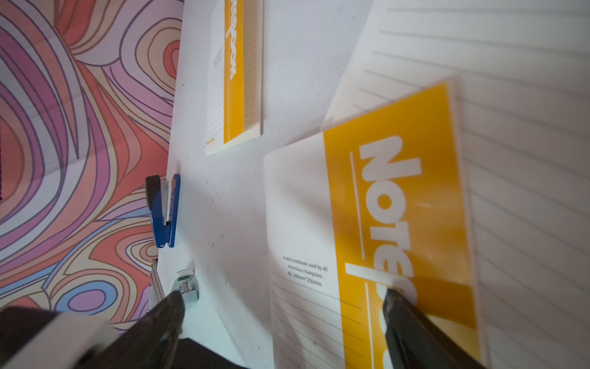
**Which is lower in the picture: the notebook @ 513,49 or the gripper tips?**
The gripper tips.

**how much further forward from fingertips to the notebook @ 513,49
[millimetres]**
34 mm.

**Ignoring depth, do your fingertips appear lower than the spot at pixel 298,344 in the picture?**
No.

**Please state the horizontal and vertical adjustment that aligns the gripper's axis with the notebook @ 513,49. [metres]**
Right by 0.089 m, up by 0.096 m.

